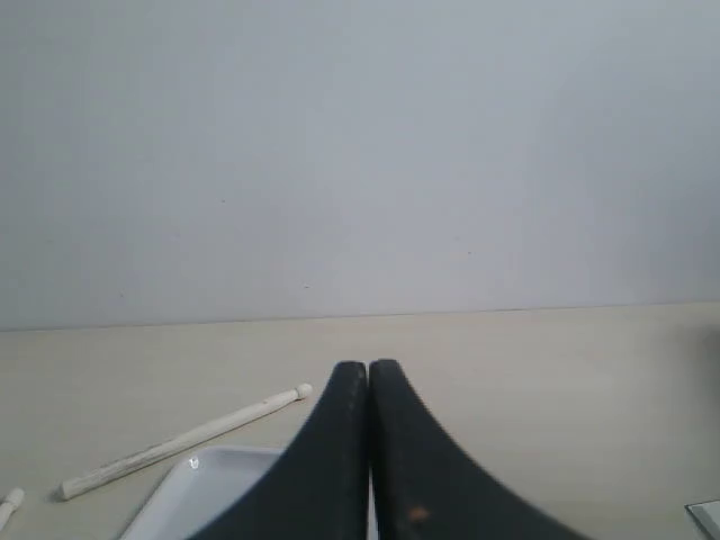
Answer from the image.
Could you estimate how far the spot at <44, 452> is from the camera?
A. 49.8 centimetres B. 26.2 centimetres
A.
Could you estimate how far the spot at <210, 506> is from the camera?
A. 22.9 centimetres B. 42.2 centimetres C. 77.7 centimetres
B.
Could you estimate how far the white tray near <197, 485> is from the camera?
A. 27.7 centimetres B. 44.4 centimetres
B.
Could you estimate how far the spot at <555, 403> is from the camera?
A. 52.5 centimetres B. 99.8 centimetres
A.
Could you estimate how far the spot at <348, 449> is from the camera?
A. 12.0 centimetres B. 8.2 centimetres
B.
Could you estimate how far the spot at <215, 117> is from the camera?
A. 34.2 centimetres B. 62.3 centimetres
B.
